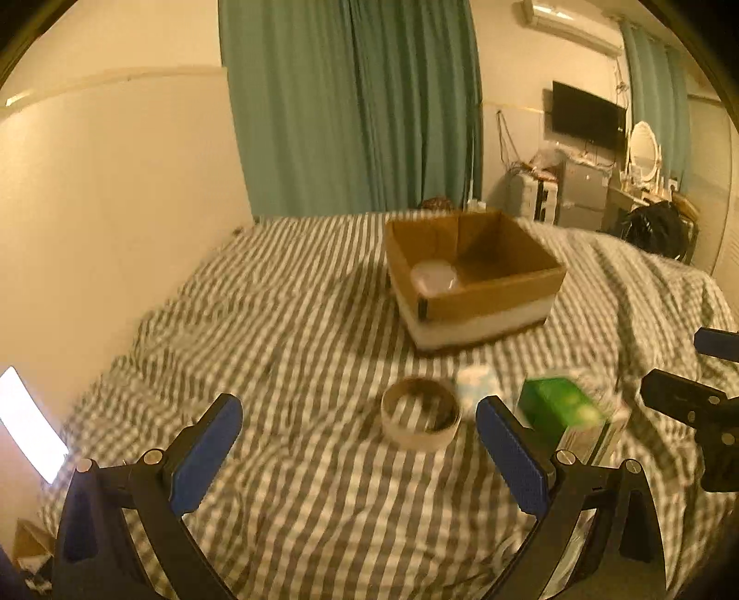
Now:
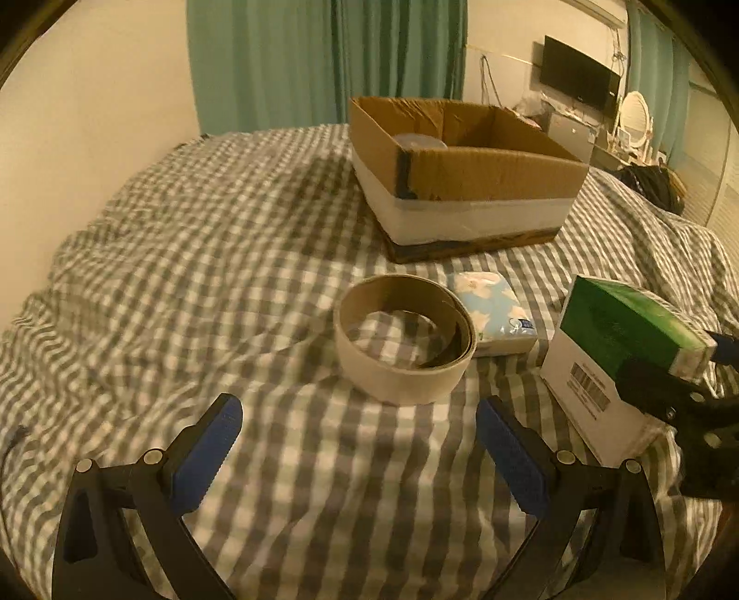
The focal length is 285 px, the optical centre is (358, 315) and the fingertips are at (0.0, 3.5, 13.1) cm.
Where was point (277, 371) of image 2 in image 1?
[345, 433]
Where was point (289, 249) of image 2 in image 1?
[347, 352]
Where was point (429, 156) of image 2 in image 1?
[439, 300]
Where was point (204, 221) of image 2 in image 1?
[278, 320]
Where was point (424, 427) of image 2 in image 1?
[429, 465]
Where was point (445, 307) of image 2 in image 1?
[447, 396]
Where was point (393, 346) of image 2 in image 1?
[415, 417]
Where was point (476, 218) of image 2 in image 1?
[474, 327]
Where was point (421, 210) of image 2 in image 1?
[435, 328]
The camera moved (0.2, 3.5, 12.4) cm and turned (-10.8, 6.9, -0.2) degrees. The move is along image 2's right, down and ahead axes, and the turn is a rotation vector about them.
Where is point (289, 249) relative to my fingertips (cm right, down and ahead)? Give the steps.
Same point in image 1: (347, 352)
Lens distortion: too large to triangulate
Depth by eye ~ 23.5 cm
Right of the camera ~ -5.9 cm
Down from the camera ~ -5.6 cm
From the fingertips = (right, down, depth) - fingertips = (-5.9, -5.6, 23.5) - (0.0, 3.5, 13.1) = (-5.9, -9.1, 10.4) cm
Between the fingers? no
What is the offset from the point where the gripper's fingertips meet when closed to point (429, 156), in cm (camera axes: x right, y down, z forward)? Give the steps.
Same point in image 1: (439, 300)
Lens distortion: too large to triangulate
Depth by eye ~ 16.5 cm
Right of the camera ~ 4.8 cm
Down from the camera ~ -10.7 cm
From the fingertips = (right, down, depth) - fingertips = (4.8, -10.7, 16.5) - (0.0, 3.5, 13.1) = (4.8, -14.2, 3.4) cm
Between the fingers? no
